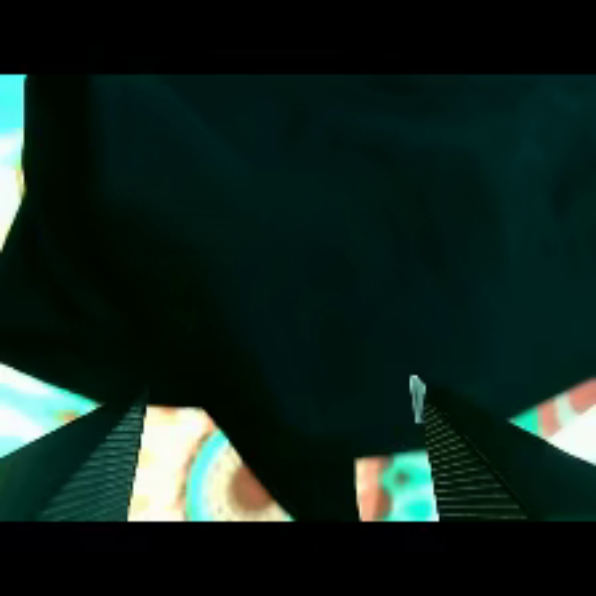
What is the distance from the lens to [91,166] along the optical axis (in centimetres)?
32.0

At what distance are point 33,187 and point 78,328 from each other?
0.072 metres

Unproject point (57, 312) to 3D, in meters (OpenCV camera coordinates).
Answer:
(-0.110, 0.002, 0.317)

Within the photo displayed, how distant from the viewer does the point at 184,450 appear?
1.128 feet

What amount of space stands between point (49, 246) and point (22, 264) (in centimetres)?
1.6

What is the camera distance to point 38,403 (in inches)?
12.09

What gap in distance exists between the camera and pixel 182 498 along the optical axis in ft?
1.121

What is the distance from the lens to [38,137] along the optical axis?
1.018 feet

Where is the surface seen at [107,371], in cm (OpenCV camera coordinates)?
(-8.8, 3.2, 32.9)

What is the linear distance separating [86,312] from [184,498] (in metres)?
0.112

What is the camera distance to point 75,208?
1.048ft

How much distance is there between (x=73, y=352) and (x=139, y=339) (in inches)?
1.39

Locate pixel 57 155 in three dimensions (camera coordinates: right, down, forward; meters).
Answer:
(-0.109, -0.075, 0.314)

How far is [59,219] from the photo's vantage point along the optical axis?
0.317 meters

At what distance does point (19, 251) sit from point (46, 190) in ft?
0.109

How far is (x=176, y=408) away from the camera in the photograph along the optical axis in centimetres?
34.5

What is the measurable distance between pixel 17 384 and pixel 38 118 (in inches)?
5.07

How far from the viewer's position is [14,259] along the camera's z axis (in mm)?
305
